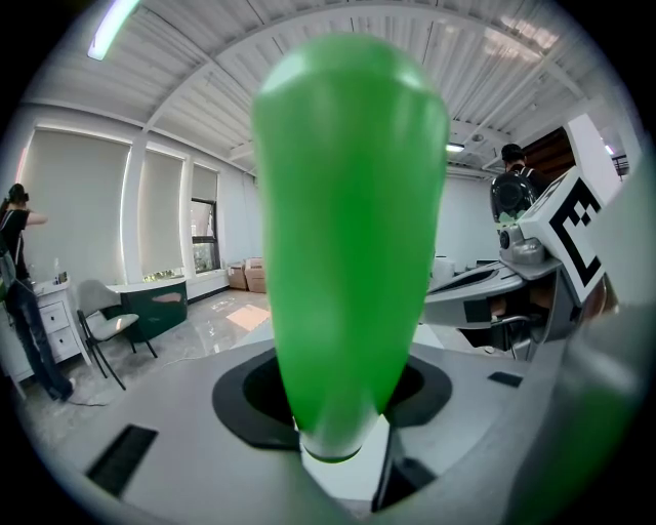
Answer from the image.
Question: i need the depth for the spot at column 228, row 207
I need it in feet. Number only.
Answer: 9.1

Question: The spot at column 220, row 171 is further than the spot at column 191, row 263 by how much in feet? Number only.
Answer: 1.4

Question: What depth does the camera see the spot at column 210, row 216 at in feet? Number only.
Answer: 8.5

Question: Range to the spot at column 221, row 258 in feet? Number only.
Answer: 9.1

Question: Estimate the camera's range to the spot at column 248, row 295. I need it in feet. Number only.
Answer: 8.1

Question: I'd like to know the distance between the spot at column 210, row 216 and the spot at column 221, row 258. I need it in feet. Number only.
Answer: 2.9

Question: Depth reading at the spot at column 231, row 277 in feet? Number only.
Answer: 8.9

